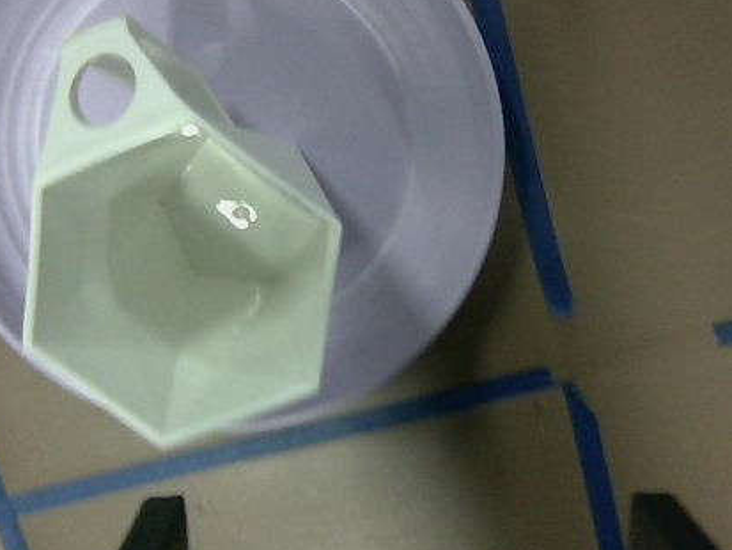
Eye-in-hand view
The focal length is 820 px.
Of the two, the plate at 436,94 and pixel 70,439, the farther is pixel 70,439.
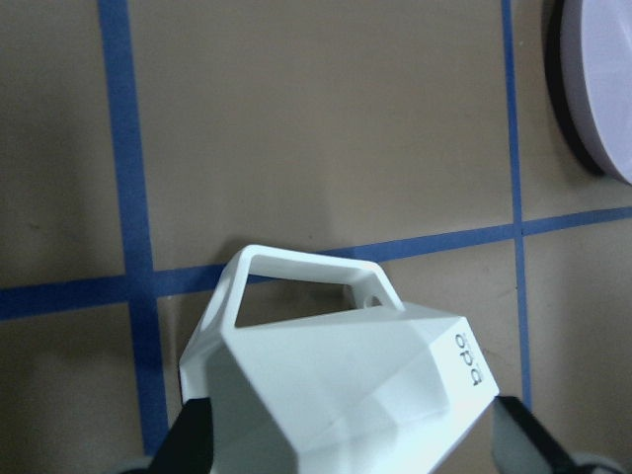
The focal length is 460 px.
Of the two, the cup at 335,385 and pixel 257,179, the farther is pixel 257,179.
